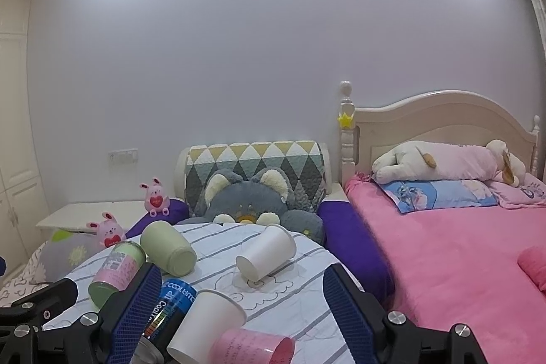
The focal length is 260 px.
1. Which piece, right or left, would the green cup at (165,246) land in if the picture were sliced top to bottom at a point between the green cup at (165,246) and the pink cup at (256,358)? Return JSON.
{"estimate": "left"}
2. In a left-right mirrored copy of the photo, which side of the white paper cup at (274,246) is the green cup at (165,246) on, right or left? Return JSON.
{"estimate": "right"}
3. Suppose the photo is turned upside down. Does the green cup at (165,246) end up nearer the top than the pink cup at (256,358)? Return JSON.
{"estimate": "no"}
